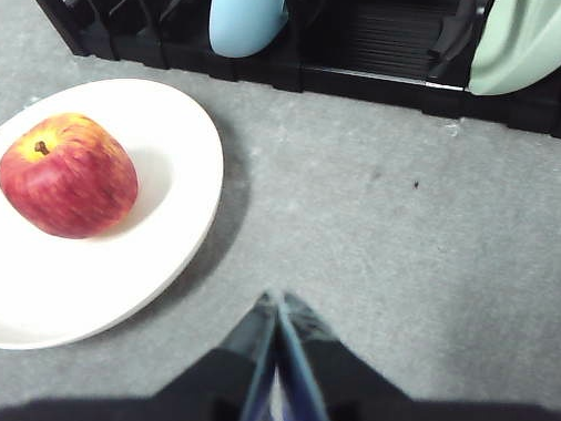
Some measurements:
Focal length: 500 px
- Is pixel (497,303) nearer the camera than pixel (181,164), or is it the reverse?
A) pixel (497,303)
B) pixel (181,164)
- A)
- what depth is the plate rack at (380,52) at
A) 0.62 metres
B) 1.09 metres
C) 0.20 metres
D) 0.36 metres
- D)
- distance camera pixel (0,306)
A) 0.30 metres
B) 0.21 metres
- A)
